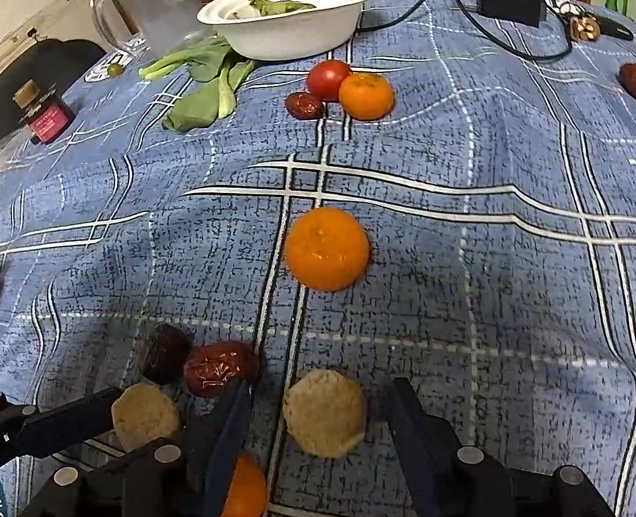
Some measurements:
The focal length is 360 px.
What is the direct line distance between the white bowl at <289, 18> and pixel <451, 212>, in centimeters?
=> 18.0 centimeters.
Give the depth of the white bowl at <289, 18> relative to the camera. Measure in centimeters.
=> 21.1 centimeters.
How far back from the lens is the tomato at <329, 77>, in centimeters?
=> 20.6 centimeters.
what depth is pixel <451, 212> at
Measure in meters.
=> 0.154 meters.
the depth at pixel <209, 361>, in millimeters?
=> 127 millimeters.
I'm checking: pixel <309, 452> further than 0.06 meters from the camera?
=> Yes.
